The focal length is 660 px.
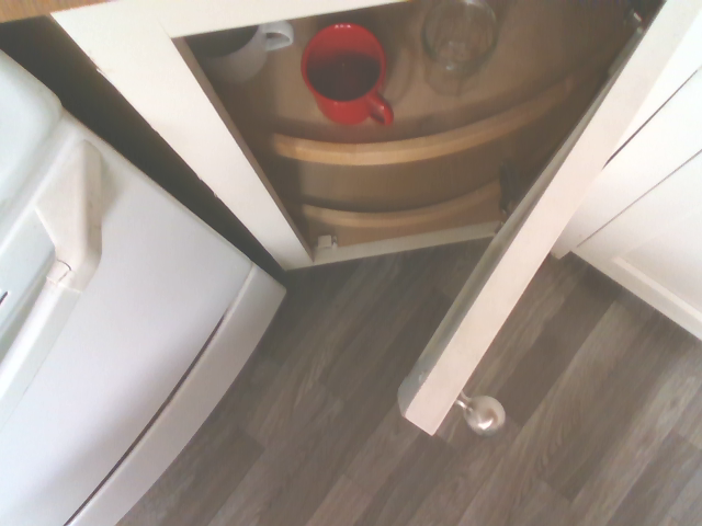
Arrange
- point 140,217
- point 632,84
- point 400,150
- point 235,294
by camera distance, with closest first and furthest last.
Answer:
point 632,84 → point 140,217 → point 400,150 → point 235,294

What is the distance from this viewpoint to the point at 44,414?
60.9 cm

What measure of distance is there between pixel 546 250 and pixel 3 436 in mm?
479

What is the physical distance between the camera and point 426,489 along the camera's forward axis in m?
1.097

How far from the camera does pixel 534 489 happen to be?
1085 millimetres

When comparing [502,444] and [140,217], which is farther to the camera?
[502,444]

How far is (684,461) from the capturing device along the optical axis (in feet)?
3.542

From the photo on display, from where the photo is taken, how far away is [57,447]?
66.3cm

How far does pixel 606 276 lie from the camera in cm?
113.3

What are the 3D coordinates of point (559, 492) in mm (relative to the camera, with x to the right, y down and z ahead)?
(334, 380, 1082)

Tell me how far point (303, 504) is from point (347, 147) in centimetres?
65.5

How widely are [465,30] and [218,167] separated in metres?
0.318

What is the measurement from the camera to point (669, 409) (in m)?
1.094

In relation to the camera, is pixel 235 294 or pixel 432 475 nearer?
pixel 235 294

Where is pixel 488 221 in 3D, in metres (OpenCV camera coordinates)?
(0.220, -0.058, 1.075)

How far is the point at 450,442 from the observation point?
43.53 inches

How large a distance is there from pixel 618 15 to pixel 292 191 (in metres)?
0.527

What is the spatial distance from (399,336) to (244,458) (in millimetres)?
332

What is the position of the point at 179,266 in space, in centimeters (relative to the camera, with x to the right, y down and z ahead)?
(-17.9, 1.0, 68.9)

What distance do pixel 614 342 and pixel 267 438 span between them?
604 millimetres

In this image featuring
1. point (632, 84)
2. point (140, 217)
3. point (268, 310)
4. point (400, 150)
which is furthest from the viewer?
point (268, 310)

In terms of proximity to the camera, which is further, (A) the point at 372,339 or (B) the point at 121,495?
(A) the point at 372,339

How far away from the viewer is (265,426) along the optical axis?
3.705 ft
